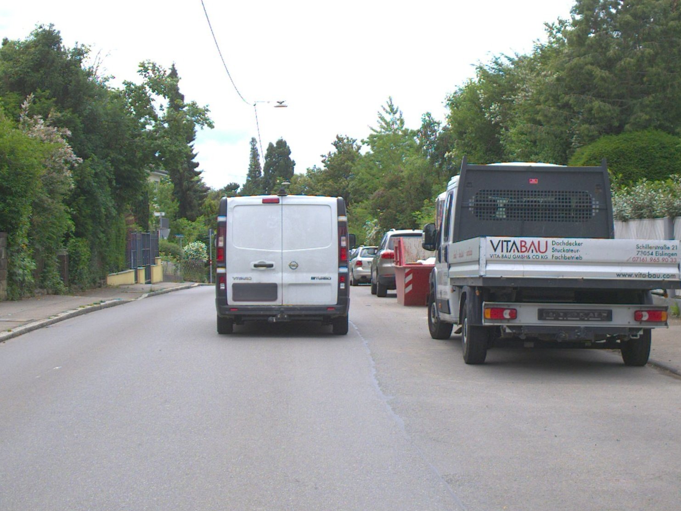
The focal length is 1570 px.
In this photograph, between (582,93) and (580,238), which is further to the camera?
(582,93)

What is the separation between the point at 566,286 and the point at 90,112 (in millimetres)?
28854

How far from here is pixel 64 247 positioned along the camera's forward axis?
3806cm

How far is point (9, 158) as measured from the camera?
31947 mm

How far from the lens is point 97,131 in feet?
143

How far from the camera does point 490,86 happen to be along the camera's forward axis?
4224cm

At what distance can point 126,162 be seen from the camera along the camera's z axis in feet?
147

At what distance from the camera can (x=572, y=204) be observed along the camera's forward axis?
1931 cm

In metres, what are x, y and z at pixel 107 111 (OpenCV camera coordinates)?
(-6.71, -4.11, 45.17)

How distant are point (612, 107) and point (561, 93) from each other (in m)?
2.29

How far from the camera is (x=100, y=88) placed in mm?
44552

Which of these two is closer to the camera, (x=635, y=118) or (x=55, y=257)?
(x=635, y=118)

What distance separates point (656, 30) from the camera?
32.9 meters

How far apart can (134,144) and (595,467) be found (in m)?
38.9

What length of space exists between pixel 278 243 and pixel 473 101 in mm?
24557

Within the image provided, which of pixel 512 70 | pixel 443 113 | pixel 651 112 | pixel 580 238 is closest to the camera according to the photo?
pixel 580 238

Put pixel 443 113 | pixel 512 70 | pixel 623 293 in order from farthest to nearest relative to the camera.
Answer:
pixel 443 113 > pixel 512 70 > pixel 623 293

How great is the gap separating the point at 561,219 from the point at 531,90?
62.9 feet

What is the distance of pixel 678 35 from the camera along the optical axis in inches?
1309

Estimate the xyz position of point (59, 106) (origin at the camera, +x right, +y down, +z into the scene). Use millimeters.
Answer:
(-7746, -4062, 43170)

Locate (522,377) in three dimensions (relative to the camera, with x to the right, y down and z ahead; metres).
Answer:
(1.82, 1.21, 15.80)

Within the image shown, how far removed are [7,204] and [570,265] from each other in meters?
18.6
